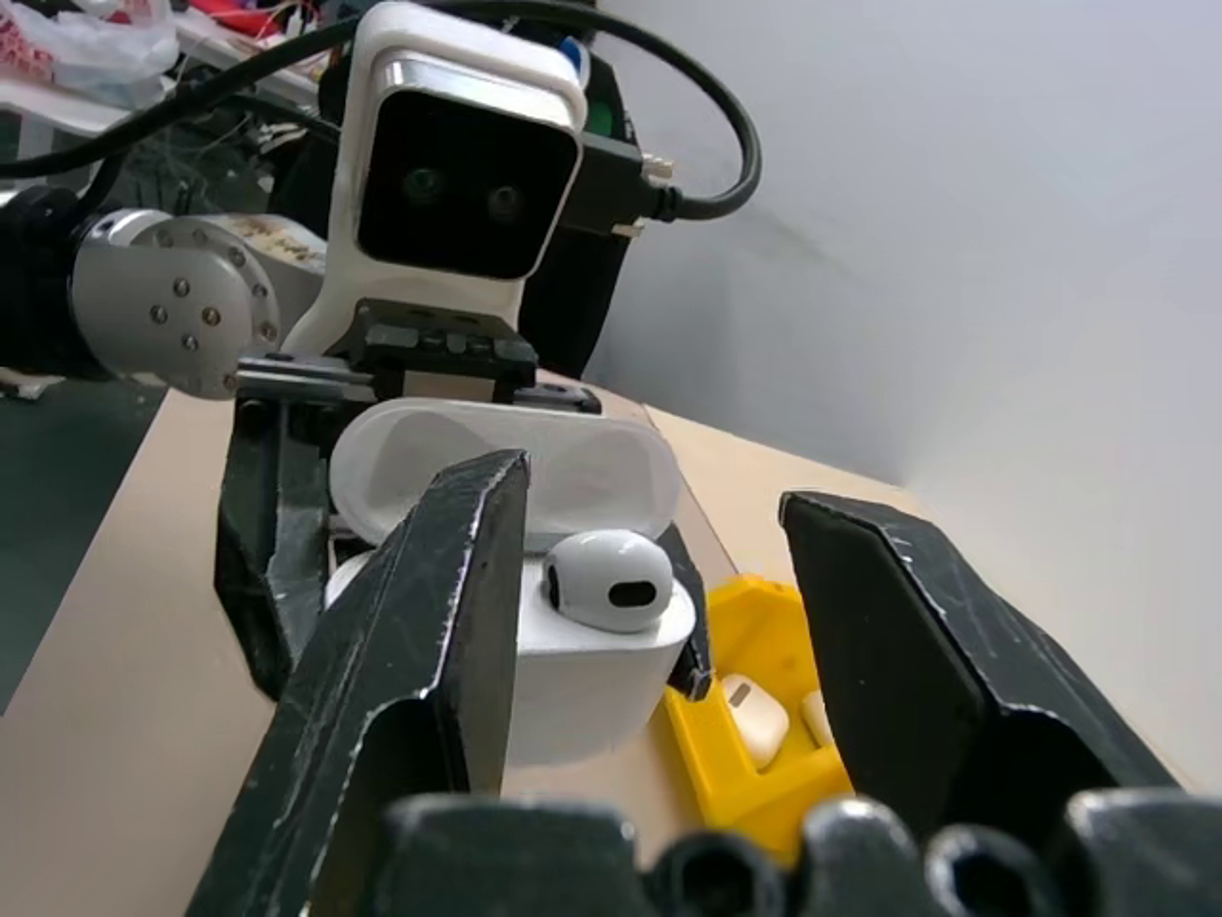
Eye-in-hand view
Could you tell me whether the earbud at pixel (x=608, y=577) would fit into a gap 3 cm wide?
yes
